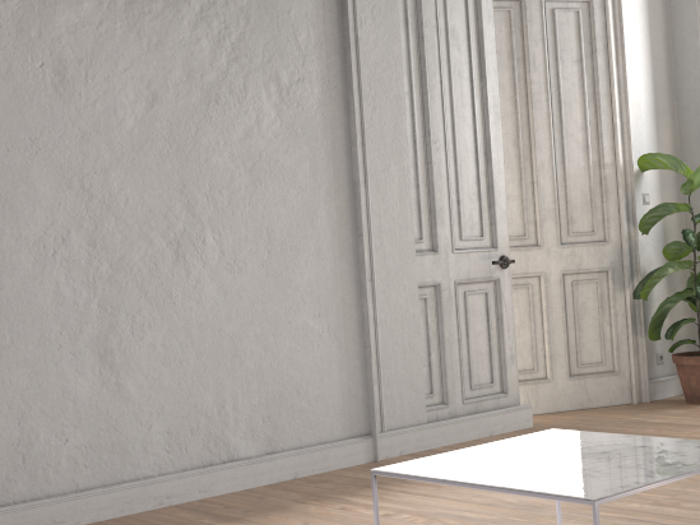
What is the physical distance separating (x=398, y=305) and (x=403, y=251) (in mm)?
293

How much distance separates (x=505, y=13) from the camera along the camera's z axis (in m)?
7.19

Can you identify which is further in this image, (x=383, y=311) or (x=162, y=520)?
(x=383, y=311)

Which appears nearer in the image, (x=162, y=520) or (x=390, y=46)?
(x=162, y=520)

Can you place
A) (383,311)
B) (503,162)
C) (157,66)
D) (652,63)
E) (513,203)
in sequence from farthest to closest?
(652,63) > (513,203) > (503,162) > (383,311) > (157,66)

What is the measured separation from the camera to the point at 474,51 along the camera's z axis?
6603 millimetres

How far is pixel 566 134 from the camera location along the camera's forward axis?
23.9 feet

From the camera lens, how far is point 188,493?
516 cm

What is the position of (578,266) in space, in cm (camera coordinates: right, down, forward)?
(148, 3, 727)

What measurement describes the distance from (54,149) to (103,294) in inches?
25.9

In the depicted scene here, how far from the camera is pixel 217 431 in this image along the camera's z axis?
5.30 metres

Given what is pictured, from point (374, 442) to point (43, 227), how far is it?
2.08 metres

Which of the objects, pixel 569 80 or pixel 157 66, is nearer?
pixel 157 66

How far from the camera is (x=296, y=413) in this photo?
560cm

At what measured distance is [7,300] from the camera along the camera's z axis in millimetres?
4690

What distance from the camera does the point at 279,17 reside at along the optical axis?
5.65 meters

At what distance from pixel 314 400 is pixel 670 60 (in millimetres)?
3839

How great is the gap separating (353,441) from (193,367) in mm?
1021

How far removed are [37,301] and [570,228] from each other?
12.2 feet

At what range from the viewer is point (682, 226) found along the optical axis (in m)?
7.81

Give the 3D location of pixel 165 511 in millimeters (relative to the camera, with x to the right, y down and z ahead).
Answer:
(-806, 1089, 4979)

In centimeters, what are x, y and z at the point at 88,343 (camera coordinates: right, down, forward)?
(-112, 35, 491)

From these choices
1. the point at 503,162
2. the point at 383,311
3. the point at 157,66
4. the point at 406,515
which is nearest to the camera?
the point at 406,515
